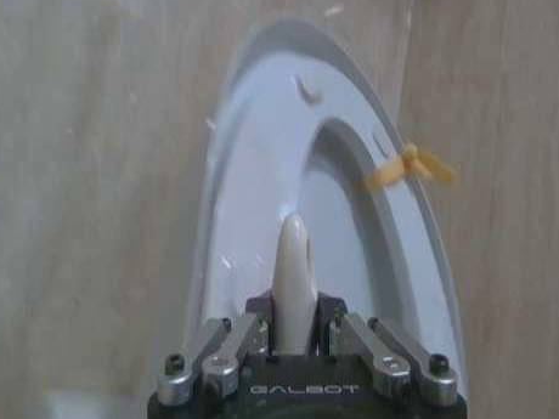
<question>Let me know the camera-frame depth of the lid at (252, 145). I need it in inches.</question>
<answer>~13.4 inches.</answer>
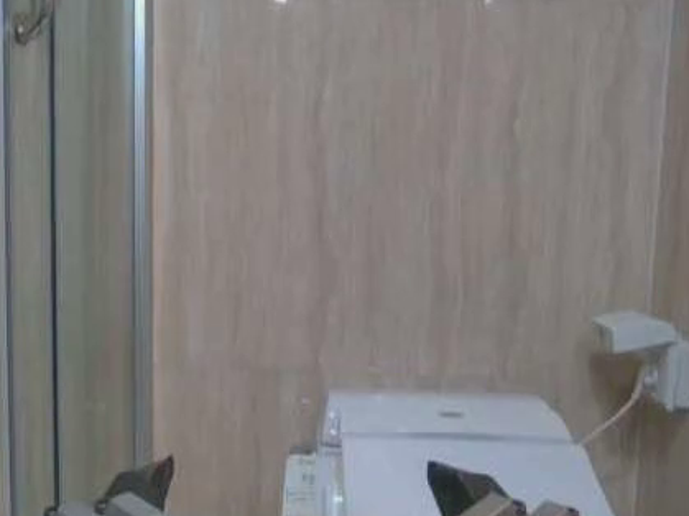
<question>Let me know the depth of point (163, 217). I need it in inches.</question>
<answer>~39.3 inches.</answer>
